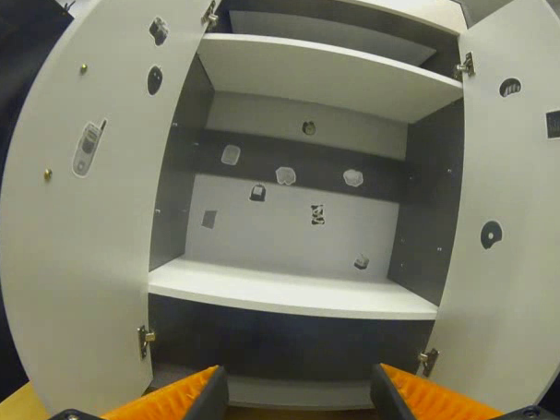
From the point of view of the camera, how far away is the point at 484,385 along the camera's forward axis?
0.237m

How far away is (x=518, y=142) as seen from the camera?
0.282 m

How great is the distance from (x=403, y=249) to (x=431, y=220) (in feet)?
0.431

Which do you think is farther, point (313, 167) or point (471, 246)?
point (313, 167)

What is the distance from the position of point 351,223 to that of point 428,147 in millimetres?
272

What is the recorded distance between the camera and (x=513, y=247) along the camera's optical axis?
0.275 meters

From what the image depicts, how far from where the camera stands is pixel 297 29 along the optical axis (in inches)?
22.93

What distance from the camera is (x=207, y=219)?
2.203 feet

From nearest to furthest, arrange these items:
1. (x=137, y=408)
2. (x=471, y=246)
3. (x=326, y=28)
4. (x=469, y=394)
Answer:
(x=137, y=408) < (x=469, y=394) < (x=471, y=246) < (x=326, y=28)

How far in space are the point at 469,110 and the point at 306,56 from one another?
0.988 ft

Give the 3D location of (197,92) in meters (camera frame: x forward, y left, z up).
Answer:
(0.539, 0.168, 0.269)

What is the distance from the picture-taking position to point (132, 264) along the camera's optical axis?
13.09 inches

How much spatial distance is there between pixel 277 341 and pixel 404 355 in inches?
11.25

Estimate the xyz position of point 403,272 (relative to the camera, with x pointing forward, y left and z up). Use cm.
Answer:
(59.7, -27.2, -15.6)

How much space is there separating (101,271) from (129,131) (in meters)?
0.169

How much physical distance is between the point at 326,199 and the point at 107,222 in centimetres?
50.4

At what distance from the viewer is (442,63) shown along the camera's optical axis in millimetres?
510

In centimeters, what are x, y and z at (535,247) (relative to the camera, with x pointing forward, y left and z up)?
(23.7, -28.6, -4.3)

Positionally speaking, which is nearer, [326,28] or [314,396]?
[314,396]

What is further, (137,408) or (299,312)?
(299,312)

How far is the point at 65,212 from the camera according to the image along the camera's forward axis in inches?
7.62

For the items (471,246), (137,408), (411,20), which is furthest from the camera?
(411,20)

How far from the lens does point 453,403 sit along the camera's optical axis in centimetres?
7.9
